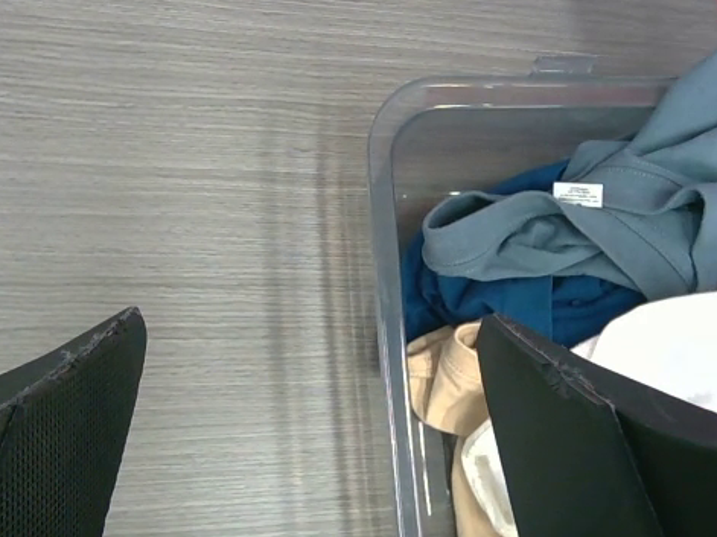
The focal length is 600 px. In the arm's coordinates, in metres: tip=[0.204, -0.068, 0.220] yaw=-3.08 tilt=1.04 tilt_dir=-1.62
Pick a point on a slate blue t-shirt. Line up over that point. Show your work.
Slate blue t-shirt: at (711, 177)
Where the gripper would land: (257, 338)
Gap right in the image ≈ 0.232 m
Gap up in the image ≈ 0.084 m
Image right, in the arm's axes = (cos(yaw), sin(yaw)) = (cos(-3.08), sin(-3.08)) = (-0.998, -0.062)
Image up, in the arm's axes = (-sin(yaw), cos(yaw)) = (0.062, -0.998)
Move = gap right * image right + gap up * image up = 0.232 * (-0.998, -0.062) + 0.084 * (0.062, -0.998) = (-0.226, -0.098) m
New position = tip + move = (0.204, -0.068) + (-0.226, -0.098) = (-0.022, -0.166) m
Length of the move = sqrt((-0.226)^2 + (-0.098)^2) = 0.246 m
Lined up before moving (within 0.02 m)? 0.246 >= 0.02, so no
